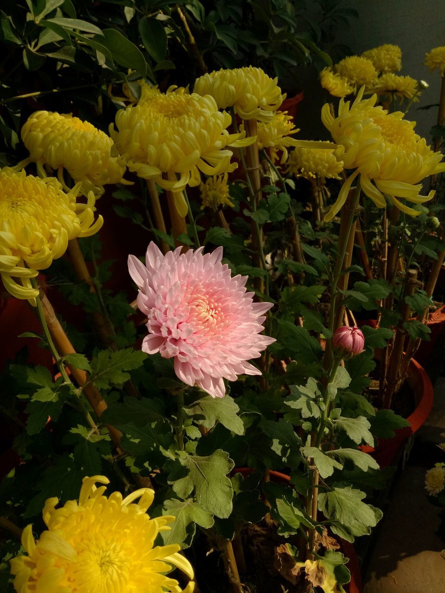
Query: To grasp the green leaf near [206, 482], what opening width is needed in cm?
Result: 5.9
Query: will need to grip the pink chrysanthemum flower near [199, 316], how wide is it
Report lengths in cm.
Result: 12.5
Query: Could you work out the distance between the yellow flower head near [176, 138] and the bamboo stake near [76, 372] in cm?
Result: 22.9
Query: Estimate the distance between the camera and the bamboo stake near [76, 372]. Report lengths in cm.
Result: 61.2
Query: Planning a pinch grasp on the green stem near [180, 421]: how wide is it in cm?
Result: 0.6
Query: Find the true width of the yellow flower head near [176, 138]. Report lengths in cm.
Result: 12.2
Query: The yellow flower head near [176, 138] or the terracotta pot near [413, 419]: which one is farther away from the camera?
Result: terracotta pot
